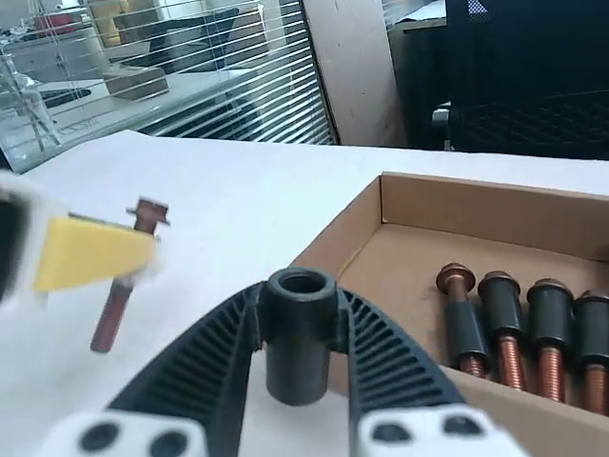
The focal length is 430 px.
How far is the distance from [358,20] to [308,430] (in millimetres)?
1105

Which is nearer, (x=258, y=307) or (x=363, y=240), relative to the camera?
(x=258, y=307)

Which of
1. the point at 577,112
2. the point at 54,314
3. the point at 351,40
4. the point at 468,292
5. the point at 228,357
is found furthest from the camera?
the point at 351,40

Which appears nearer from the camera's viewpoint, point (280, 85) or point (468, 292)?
point (468, 292)

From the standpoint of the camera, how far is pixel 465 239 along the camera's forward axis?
288mm

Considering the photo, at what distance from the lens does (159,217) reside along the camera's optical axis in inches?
8.12

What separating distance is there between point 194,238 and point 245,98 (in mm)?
631

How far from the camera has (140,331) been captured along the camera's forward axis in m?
0.277

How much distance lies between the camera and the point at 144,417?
0.253 feet

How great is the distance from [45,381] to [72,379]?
18 mm

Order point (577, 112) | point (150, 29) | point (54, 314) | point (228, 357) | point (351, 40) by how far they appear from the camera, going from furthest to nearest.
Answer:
point (351, 40), point (150, 29), point (577, 112), point (54, 314), point (228, 357)

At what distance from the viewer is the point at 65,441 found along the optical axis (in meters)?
0.070

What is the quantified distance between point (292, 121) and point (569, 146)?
0.573 meters

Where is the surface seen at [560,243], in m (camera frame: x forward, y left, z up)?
(0.258, -0.148, -0.009)

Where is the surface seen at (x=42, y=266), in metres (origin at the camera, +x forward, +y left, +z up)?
(0.148, 0.093, -0.013)

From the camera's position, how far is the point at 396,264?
0.281m

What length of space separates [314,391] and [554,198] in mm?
194

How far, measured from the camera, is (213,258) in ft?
1.103

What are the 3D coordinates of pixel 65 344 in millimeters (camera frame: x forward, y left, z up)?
(280, 162, -75)

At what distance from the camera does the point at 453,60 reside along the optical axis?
676 millimetres

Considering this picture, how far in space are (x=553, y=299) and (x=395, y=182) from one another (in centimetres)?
12.7

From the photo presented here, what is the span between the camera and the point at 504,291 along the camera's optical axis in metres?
0.219

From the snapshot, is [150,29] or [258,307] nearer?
[258,307]
